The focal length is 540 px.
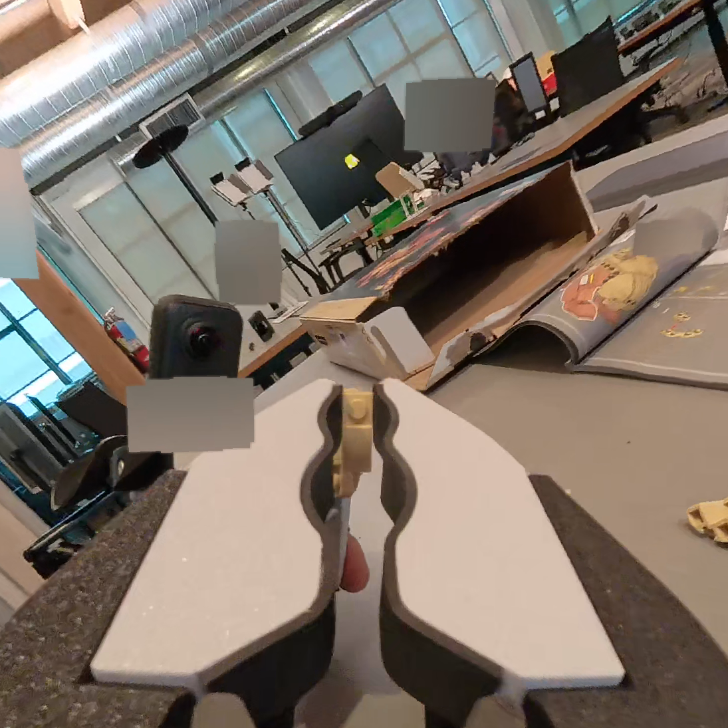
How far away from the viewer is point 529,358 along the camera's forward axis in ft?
1.286

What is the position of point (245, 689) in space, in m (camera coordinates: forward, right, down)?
(0.062, -0.015, 0.041)

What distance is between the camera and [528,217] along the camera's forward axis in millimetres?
626

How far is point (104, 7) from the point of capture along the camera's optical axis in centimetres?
451.5

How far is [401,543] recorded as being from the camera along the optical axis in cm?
7.9

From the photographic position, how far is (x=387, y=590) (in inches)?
2.78

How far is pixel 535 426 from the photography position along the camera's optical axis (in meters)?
0.308

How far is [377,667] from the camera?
0.704ft

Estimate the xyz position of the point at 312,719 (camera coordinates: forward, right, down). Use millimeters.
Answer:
(209, -22, 152)

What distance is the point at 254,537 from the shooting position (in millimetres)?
79

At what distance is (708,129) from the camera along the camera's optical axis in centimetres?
64.0
